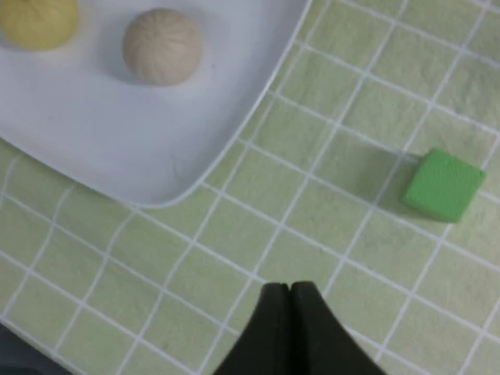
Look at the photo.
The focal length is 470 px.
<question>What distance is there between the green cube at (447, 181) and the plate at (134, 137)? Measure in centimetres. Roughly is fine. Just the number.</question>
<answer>21</answer>
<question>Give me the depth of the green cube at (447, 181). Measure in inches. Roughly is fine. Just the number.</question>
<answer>11</answer>
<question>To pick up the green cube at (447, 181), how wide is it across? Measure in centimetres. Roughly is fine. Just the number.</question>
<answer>3</answer>
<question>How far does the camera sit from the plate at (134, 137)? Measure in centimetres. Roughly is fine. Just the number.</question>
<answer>34</answer>
